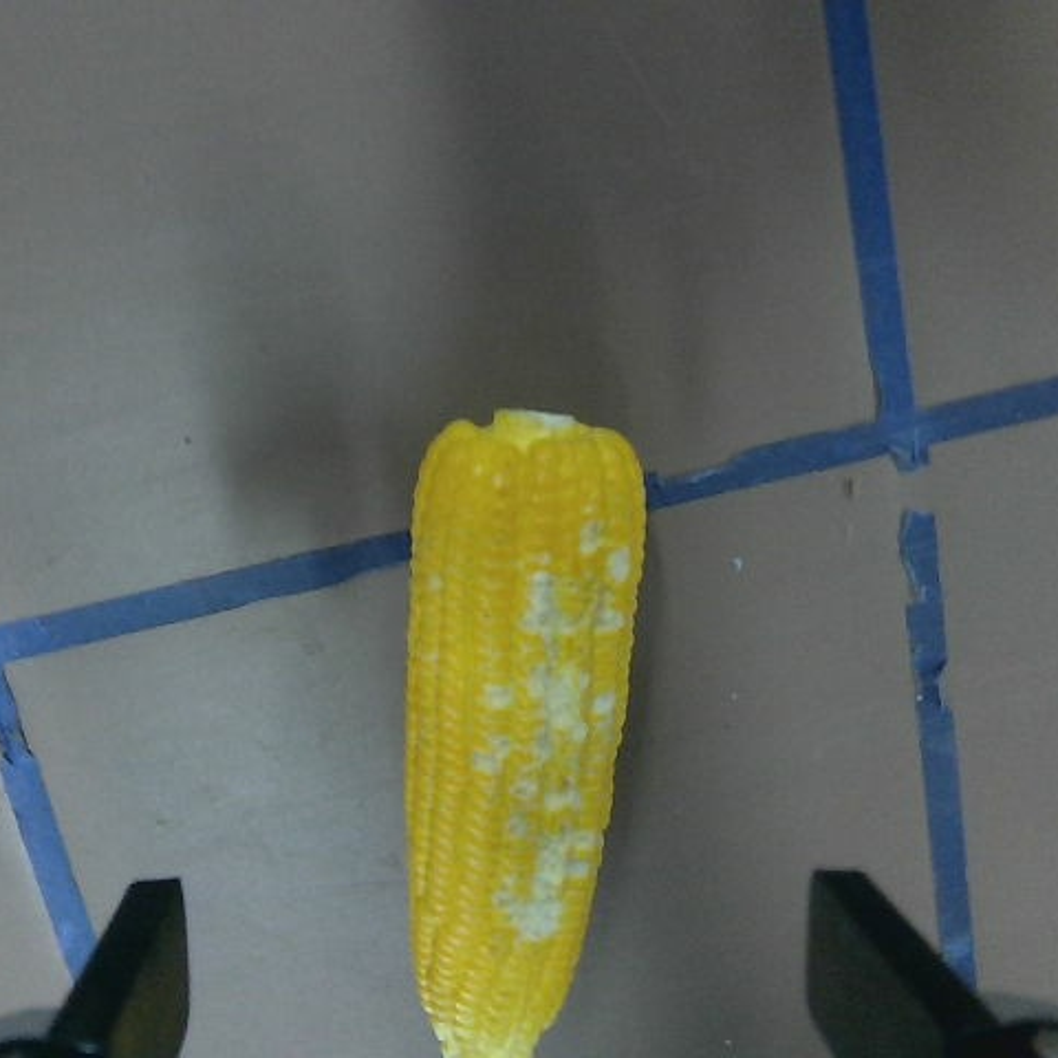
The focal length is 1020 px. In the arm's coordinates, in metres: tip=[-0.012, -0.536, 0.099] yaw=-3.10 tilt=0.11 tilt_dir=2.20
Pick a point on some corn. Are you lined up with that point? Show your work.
Corn: at (527, 505)
Going straight down, the gripper lands at: (450, 737)
Offset right in the picture ≈ 0.016 m
Offset up in the picture ≈ 0.051 m
Picture right, in the arm's axes = (cos(yaw), sin(yaw)) = (cos(-3.10), sin(-3.10)) = (-0.999, -0.042)
Picture up, in the arm's axes = (-sin(yaw), cos(yaw)) = (0.042, -0.999)
Move = offset right × picture right + offset up × picture up = 0.016 × (-0.999, -0.042) + 0.051 × (0.042, -0.999) = (-0.014, -0.052) m
New position = tip + move = (-0.012, -0.536) + (-0.014, -0.052) = (-0.026, -0.588) m
Distance to move = √((-0.014)² + (-0.052)²) = 0.054 m
Lined up (within 0.02 m)? 0.054 ≥ 0.02, so no
